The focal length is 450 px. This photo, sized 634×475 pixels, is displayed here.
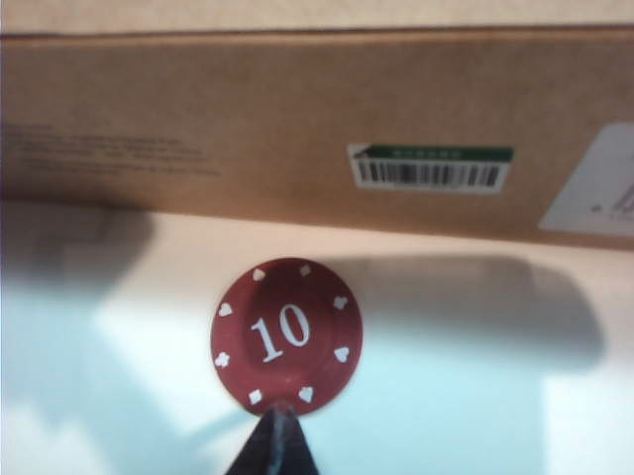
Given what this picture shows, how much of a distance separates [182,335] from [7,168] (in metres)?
0.06

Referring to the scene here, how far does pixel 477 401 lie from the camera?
101mm

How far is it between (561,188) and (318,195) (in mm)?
49

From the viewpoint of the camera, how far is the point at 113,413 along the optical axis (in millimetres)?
114

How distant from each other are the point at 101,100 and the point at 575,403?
0.367ft

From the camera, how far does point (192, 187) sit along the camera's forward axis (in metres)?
0.11

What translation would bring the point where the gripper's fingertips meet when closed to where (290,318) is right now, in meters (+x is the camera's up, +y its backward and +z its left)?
(0.017, -0.017, -0.001)

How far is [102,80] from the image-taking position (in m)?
0.07

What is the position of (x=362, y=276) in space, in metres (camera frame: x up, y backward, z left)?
(-0.010, -0.114, -0.010)

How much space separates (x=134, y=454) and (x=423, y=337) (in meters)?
0.08

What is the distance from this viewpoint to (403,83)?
0.208ft

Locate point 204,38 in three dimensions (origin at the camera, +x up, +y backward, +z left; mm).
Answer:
(27, -62, 16)

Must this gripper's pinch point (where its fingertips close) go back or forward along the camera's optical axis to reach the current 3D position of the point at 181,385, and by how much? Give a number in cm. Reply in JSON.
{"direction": "forward", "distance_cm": 1.8}

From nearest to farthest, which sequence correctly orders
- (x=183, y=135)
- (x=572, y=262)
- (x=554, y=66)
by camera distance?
(x=554, y=66) → (x=183, y=135) → (x=572, y=262)

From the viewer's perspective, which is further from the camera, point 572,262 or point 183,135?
point 572,262

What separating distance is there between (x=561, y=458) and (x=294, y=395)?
0.192 ft

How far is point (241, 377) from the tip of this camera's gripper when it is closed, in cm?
1.8

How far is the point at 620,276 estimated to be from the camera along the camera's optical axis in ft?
0.34

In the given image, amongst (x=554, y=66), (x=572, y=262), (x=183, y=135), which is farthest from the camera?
(x=572, y=262)

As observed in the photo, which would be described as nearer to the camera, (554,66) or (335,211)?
(554,66)

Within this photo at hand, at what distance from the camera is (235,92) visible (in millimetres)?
71

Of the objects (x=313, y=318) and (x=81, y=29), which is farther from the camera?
(x=313, y=318)

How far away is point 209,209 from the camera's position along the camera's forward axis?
122 millimetres

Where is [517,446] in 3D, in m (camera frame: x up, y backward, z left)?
(-0.045, -0.097, -0.042)

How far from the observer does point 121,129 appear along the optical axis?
0.288ft

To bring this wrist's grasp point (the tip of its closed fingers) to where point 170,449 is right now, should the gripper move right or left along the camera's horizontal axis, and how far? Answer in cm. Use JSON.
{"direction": "left", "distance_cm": 2.8}

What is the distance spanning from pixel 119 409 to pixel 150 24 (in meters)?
0.09
